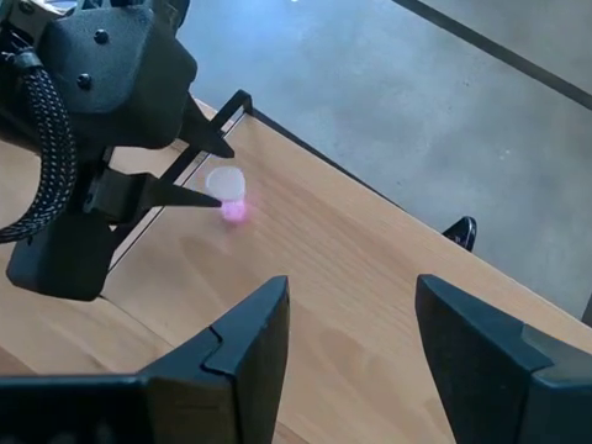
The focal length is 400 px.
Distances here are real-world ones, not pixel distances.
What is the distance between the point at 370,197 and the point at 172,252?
174 millimetres

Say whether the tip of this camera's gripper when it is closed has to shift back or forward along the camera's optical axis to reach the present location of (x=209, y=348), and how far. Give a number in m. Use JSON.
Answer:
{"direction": "back", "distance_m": 0.042}

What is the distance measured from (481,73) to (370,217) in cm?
158.1

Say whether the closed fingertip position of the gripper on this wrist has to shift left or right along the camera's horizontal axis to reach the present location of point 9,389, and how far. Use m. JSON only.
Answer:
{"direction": "left", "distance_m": 0.043}

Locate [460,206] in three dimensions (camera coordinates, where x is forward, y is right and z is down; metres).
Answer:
(1.415, 0.598, -0.056)

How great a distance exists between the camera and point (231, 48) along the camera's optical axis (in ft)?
5.277

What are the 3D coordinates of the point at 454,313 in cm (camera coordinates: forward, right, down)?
(8.1, 3.3, 1.9)

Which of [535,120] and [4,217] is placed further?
[535,120]

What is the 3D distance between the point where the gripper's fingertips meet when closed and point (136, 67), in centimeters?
14.1

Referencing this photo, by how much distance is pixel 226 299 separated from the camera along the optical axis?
0.321 m

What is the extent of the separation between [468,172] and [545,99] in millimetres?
522

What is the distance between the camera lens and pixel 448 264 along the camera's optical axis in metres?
0.334

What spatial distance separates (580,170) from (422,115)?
655 millimetres

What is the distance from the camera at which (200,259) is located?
13.05 inches

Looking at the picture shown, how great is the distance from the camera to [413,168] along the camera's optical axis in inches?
57.44

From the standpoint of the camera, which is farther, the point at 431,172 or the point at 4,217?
the point at 431,172

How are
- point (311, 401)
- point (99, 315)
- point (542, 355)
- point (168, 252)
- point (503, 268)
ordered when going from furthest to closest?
point (503, 268), point (99, 315), point (168, 252), point (311, 401), point (542, 355)

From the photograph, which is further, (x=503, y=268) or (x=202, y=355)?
(x=503, y=268)

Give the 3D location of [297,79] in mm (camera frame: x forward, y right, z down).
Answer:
(1570, 10, -558)

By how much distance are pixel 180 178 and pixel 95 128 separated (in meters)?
0.164

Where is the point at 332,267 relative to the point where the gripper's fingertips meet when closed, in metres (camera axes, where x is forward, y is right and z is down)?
(0.224, 0.013, 0.019)

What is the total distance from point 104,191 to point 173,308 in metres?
0.127

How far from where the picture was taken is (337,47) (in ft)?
5.353

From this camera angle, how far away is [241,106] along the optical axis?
35.2cm

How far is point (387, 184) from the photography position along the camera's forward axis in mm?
1433

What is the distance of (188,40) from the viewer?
1.622 metres

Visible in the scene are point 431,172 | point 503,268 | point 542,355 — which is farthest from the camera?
point 431,172
